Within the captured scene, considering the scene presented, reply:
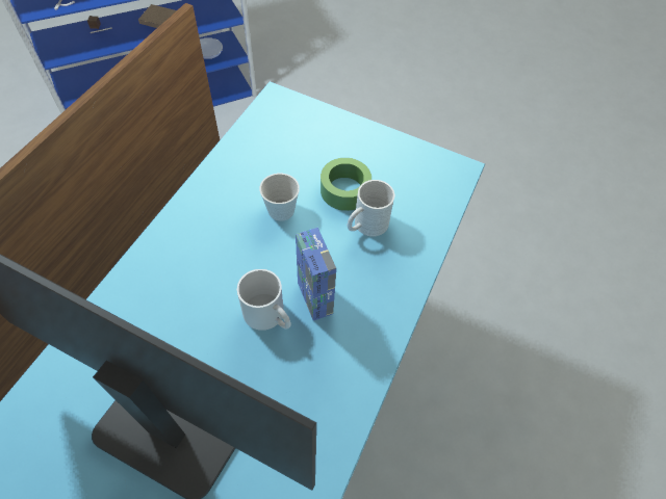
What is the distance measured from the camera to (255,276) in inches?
39.43

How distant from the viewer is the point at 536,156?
2.483 meters

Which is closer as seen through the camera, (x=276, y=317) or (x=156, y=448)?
(x=156, y=448)

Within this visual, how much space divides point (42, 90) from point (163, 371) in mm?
2447

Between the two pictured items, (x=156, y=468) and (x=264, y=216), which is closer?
(x=156, y=468)

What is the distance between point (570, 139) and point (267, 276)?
2085 mm

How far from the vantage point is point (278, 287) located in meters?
1.005

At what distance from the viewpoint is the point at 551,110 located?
2.653 meters

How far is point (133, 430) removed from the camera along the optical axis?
3.009ft

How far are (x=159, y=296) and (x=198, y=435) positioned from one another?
0.282 m

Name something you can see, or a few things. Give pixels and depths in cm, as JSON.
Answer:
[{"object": "box", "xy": [315, 273], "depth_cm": 89.5}, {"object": "monitor", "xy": [142, 381], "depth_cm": 68.7}, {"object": "mug", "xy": [368, 215], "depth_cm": 109.1}]

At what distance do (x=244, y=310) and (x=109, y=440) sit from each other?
11.59 inches

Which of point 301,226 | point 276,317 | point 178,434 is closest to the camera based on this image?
point 178,434

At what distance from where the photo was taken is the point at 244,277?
0.979 metres

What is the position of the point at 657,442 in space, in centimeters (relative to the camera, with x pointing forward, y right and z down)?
(179.1, 111.6, 66.6)

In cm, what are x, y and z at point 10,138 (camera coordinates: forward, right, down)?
(241.7, -136.4, -47.1)

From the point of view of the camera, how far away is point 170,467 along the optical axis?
88.8cm

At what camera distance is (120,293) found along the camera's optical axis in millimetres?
1062
